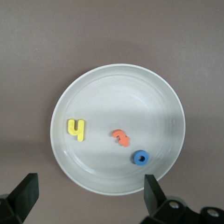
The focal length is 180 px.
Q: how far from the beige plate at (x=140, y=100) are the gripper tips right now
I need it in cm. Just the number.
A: 15.2
